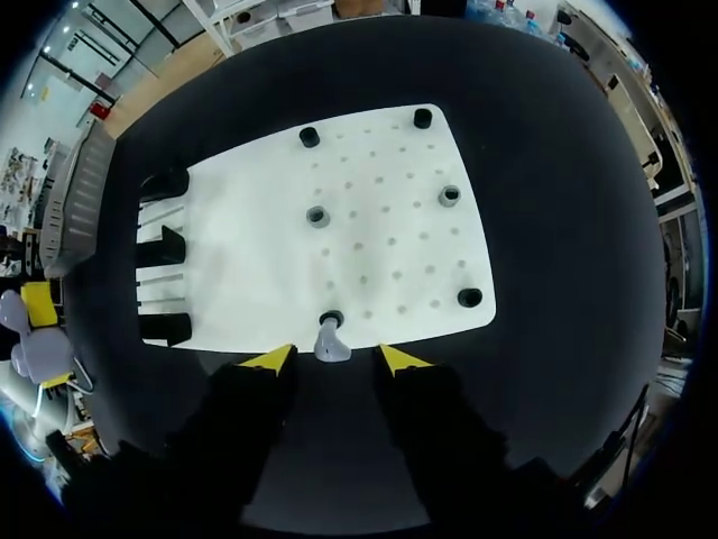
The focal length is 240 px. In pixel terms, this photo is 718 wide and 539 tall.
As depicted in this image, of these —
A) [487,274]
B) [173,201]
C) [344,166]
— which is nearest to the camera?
[487,274]

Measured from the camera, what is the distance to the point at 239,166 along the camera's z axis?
0.16m

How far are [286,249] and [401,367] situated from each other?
0.322ft

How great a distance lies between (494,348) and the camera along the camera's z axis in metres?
0.12

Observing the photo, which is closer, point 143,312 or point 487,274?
point 487,274

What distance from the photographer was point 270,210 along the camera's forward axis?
0.15 meters

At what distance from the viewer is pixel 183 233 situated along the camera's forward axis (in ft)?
0.53

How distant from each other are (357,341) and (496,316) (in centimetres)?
9.1

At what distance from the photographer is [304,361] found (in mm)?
144

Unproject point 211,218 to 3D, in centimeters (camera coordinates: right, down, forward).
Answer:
(-10.1, -3.3, 15.9)

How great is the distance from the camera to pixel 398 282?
13.4 cm

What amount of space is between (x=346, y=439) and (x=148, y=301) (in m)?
0.21

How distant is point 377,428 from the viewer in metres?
0.13

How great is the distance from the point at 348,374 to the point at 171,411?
0.20 metres

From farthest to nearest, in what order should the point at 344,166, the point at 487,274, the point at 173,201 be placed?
the point at 173,201
the point at 344,166
the point at 487,274

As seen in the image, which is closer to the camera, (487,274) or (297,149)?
(487,274)

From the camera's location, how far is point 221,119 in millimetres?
180

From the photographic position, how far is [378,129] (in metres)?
0.15

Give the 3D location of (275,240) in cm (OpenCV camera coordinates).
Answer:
(-4.4, -1.4, 14.8)

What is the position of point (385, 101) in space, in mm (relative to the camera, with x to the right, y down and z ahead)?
(32, -126, 154)

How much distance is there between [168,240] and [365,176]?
0.14 metres

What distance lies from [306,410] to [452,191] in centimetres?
17.1

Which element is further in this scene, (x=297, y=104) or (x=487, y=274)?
(x=297, y=104)
